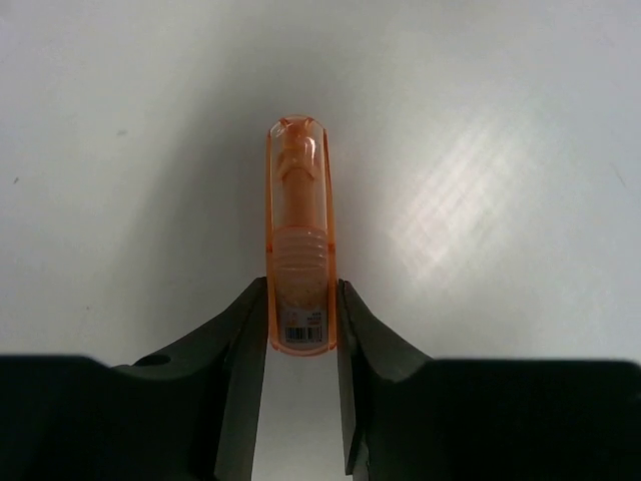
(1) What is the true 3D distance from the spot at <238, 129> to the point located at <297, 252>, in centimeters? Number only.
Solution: 5.6
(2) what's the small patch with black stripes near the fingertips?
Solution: It's a barcode label.
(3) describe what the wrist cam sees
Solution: Two dark gripper fingers come in from the bottom of the view and meet around one end of a slim, see-through orange item. Behind it is a plain pale surface with a soft shadow on the left and a bright glare patch on the right. Nothing else is lying around.
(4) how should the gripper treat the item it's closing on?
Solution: Squeeze it gently from the sides, since it looks like thin plastic that could crack or slip.
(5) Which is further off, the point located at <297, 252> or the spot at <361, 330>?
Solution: point located at <297, 252>
